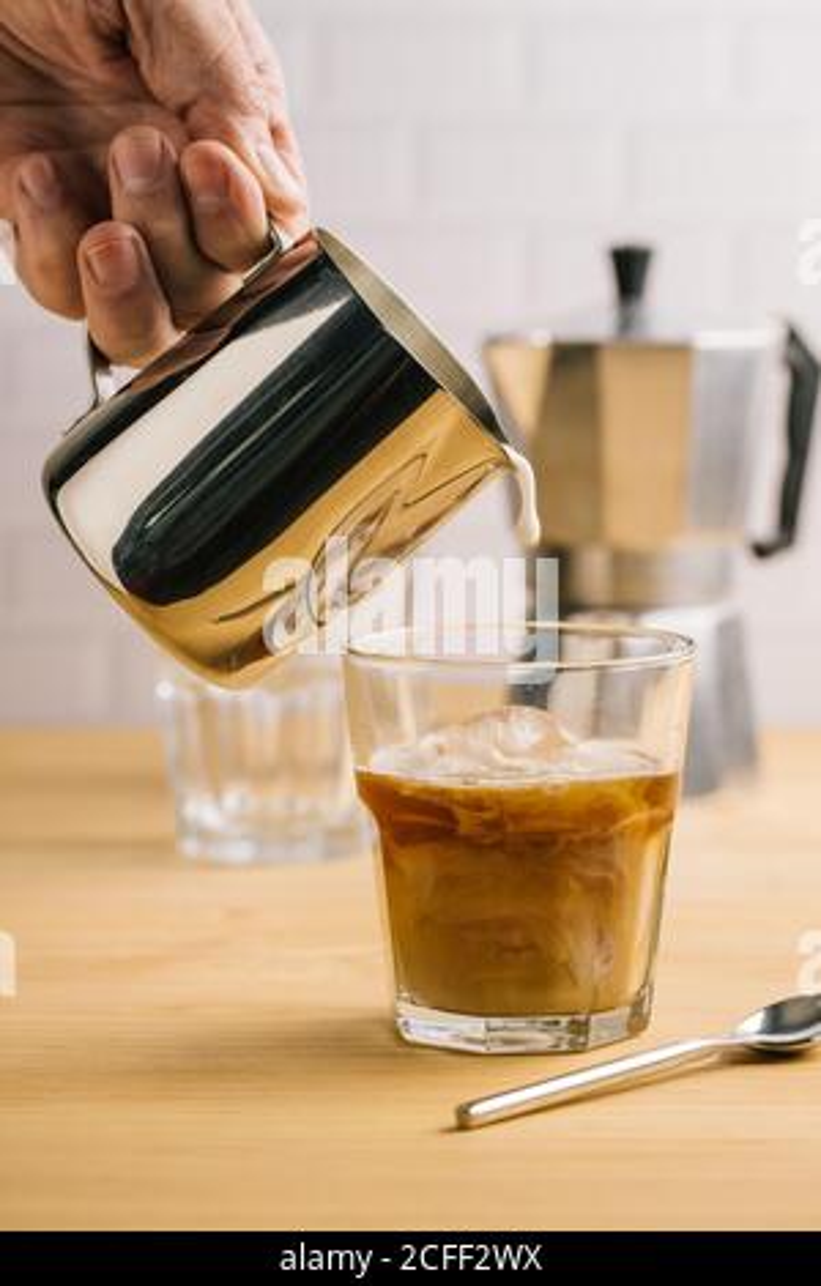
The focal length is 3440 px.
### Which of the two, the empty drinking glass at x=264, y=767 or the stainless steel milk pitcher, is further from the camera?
The empty drinking glass.

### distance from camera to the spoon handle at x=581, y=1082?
73.9 cm.

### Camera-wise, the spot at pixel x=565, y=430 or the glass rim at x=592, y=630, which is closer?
The glass rim at x=592, y=630.

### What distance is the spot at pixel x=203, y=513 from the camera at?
79.2 cm.

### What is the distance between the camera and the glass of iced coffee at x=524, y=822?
76.9 cm.

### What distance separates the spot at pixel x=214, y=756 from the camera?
103.4 cm.

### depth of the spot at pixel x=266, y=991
83.9 cm.

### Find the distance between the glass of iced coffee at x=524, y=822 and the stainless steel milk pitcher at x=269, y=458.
10.2 cm.

